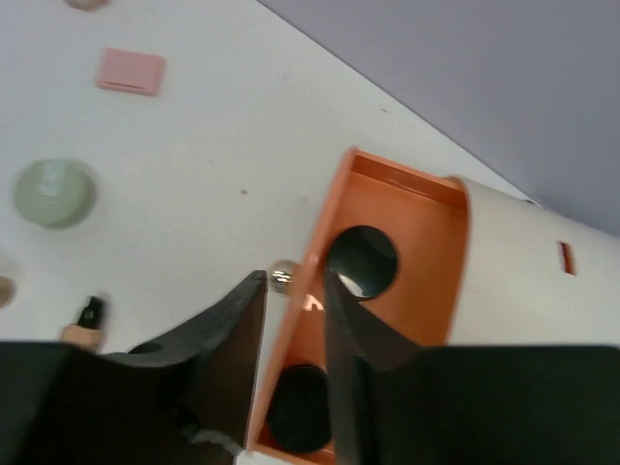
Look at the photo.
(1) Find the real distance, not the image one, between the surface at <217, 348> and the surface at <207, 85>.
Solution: 0.469 m or so.
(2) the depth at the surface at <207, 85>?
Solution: Somewhere near 0.478 m.
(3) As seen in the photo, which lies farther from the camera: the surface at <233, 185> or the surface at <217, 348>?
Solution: That would be the surface at <233, 185>.
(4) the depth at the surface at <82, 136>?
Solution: Approximately 0.456 m.
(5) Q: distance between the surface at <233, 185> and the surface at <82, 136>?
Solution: 0.195 m or so.
